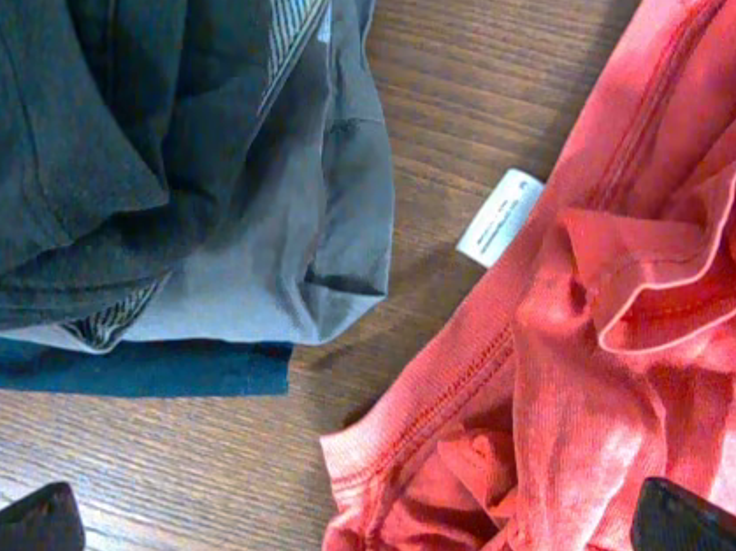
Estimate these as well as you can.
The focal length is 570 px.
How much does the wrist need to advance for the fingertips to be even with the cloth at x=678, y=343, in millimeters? Approx. 56 millimeters
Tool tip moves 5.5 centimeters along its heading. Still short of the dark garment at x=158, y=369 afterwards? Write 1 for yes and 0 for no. 1
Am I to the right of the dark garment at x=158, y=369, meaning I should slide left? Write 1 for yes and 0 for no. 1
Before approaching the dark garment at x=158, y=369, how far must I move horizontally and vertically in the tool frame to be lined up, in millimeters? 62 millimeters left; 22 millimeters down
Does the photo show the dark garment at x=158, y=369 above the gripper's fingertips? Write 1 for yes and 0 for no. 1
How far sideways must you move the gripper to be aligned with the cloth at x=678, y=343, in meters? 0.082 meters right
